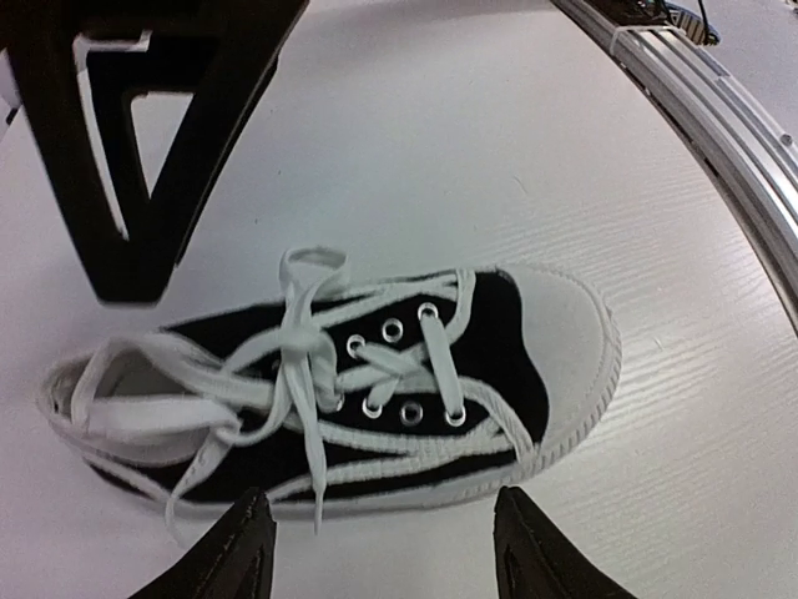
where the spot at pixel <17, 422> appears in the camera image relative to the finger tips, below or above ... above
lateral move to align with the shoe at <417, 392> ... right by 1 centimetre
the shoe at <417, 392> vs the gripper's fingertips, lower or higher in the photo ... higher
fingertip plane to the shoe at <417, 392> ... 6 centimetres
